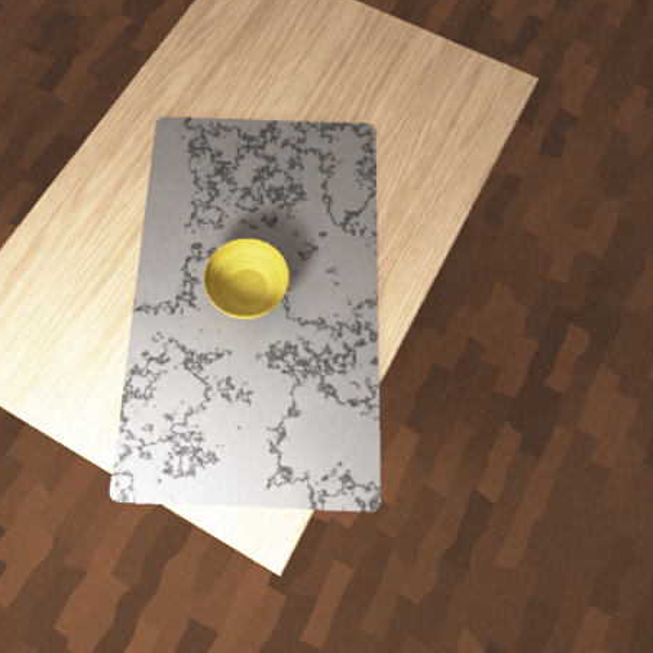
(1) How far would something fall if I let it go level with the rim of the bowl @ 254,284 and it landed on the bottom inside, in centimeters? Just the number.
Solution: 3.6
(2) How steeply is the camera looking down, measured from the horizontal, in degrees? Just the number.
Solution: 71
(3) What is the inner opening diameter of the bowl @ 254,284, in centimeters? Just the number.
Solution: 11.7
